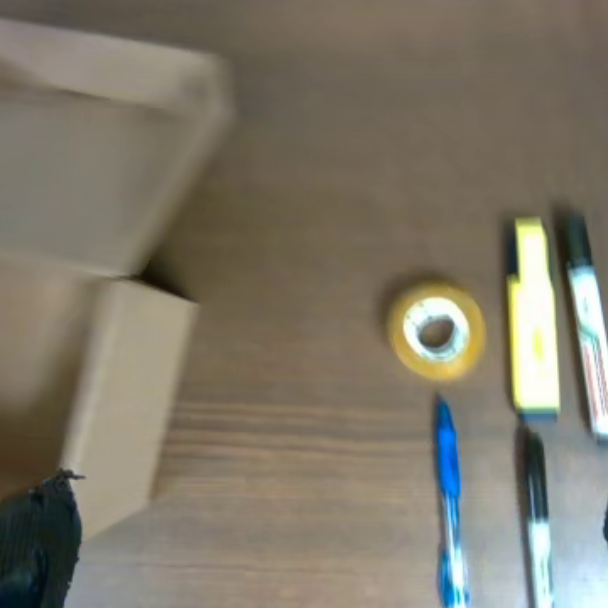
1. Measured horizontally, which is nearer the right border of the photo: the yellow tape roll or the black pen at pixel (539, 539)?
the black pen
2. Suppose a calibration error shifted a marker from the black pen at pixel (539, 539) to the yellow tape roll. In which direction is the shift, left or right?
left
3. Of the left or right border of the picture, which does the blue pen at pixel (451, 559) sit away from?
left
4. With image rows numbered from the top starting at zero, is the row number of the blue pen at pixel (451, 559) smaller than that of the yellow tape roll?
no
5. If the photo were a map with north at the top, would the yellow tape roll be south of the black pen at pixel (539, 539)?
no
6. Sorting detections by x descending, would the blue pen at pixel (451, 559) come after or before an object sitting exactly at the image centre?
before
